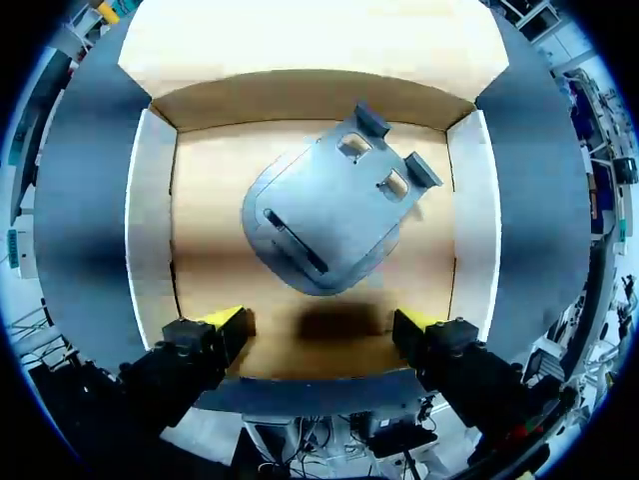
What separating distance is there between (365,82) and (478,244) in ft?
0.34

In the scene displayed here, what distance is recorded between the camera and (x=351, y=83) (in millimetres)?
84

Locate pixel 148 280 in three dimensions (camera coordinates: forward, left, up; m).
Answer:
(0.090, 0.101, -0.027)

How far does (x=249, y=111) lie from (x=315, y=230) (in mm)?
79

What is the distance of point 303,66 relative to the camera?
0.07m

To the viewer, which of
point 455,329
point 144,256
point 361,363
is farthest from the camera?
point 361,363

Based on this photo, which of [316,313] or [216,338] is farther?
[316,313]

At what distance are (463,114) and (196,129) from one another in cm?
17.1

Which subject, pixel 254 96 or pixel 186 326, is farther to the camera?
pixel 254 96

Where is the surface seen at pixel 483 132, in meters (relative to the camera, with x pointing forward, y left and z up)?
(0.079, -0.088, 0.055)

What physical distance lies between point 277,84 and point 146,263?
0.12m

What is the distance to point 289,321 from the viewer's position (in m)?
0.12

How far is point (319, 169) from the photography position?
0.325 feet

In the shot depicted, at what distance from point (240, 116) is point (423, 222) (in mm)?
127

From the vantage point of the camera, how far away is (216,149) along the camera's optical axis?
0.11 m

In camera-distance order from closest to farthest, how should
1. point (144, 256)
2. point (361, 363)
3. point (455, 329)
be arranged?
1. point (455, 329)
2. point (144, 256)
3. point (361, 363)

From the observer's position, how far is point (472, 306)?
95 mm

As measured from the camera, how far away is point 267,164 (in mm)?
112

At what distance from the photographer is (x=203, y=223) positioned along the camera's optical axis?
0.364 ft

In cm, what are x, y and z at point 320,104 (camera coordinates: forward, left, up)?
(10.0, 0.0, 7.1)

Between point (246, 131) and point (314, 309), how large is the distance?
0.11 metres

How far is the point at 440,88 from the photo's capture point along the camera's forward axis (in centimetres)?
7.7

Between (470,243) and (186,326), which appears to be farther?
(470,243)
